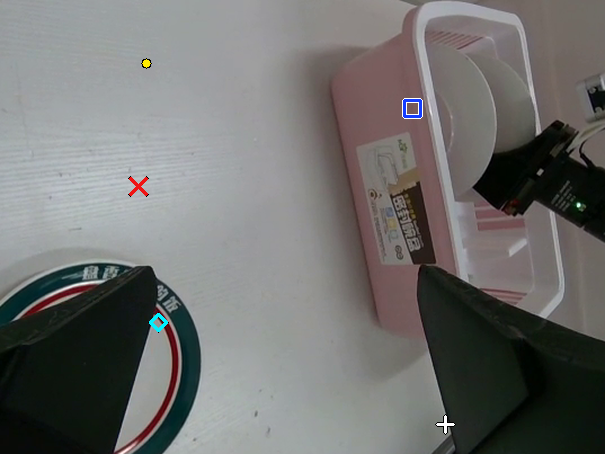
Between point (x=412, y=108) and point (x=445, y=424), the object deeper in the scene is point (x=445, y=424).
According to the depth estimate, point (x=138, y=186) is 38 cm from the camera.
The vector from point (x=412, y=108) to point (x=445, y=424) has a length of 51 cm.
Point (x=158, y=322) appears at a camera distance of 38 cm.
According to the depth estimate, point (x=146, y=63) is 39 cm from the camera.
